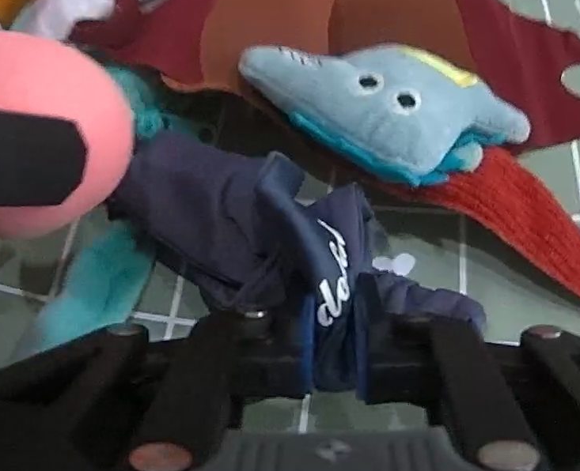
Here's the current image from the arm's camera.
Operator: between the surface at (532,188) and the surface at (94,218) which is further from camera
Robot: The surface at (94,218).
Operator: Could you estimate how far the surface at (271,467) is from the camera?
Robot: 2.6 inches.
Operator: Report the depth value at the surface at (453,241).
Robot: 7.6 inches.
